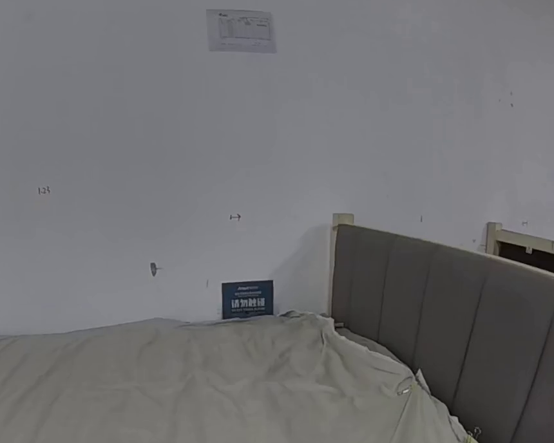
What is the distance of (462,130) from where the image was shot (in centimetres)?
146.7

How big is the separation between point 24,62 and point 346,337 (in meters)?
1.306

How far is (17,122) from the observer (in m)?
0.958

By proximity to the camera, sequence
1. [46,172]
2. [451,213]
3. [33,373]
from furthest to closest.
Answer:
1. [451,213]
2. [46,172]
3. [33,373]

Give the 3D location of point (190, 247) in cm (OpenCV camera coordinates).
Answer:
(-27.7, 8.2, 115.7)

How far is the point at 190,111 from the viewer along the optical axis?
113.4cm

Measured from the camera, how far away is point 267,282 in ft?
4.080

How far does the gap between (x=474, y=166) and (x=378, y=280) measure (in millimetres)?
931

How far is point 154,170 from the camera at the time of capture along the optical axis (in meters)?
1.109

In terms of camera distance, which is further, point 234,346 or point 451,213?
point 451,213

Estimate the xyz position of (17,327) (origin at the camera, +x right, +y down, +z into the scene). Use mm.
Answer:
(-870, 334, 976)

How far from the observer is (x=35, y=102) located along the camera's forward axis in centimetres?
97.4

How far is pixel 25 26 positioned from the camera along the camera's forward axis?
0.944 meters

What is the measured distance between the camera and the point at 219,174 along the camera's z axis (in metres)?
1.173

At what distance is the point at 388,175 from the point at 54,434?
51.72 inches

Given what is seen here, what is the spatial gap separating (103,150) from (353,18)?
1.038m

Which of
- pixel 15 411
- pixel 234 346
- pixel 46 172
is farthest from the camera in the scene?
pixel 46 172

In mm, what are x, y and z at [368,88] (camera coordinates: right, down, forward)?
(354, -493, 1321)

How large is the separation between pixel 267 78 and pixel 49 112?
712 millimetres

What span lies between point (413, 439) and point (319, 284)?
0.792 metres

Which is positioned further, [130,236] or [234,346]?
[130,236]

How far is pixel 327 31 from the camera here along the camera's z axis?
126.5cm

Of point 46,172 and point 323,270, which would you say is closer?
point 46,172
